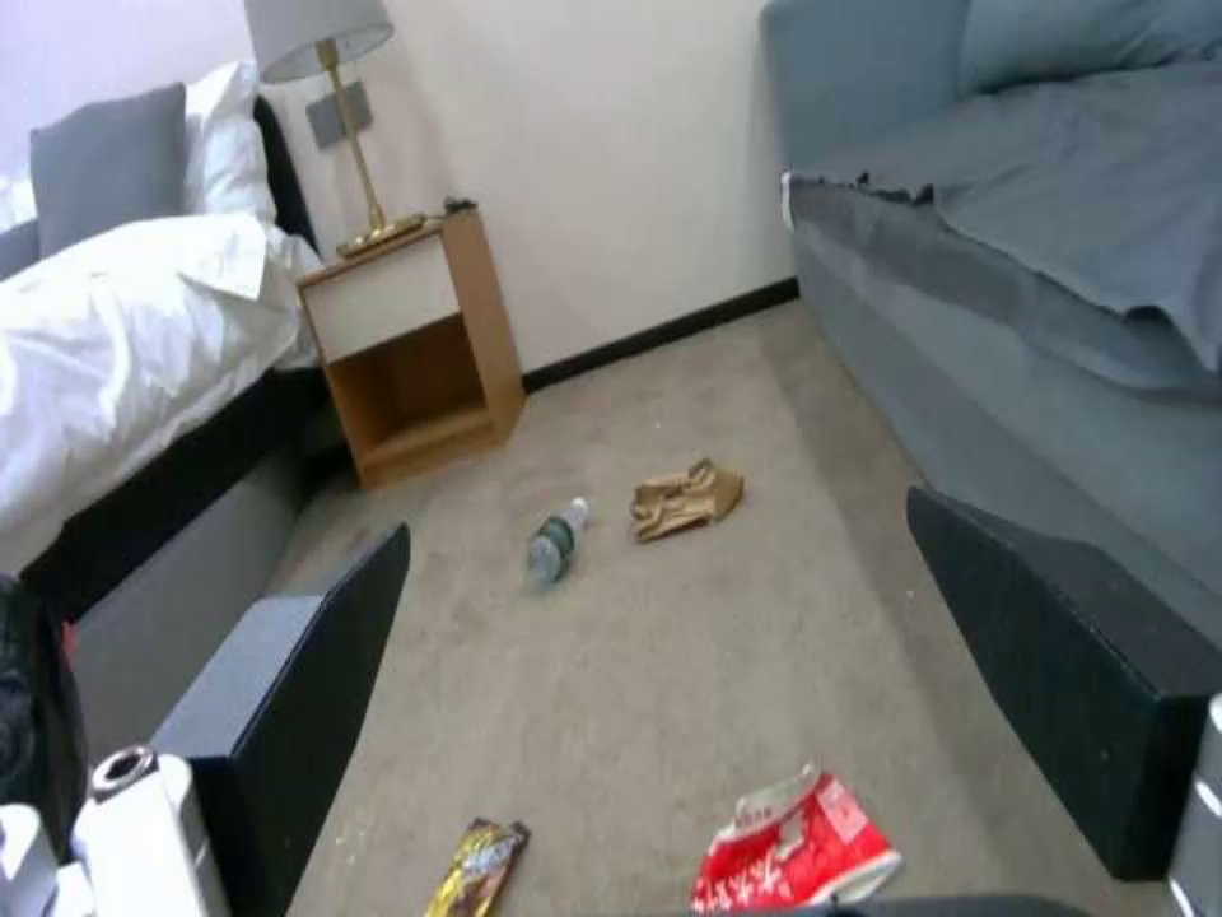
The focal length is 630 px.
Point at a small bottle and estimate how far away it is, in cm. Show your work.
Position in the image: (554, 545)
Endpoints: (536, 581), (577, 499)
Size in the image = sqrt((577 - 536)**2 + (581 - 499)**2) = 92 px
Actual size ~ 15.4 cm
Depth = focal length * actual size / size in the image = 630 * 15.4 / 92 = 105.5 cm
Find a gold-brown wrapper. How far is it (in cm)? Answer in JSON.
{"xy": [490, 848], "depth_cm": 60.8}
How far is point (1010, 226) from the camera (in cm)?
52.5
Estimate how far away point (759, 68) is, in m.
1.609
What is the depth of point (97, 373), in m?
0.985
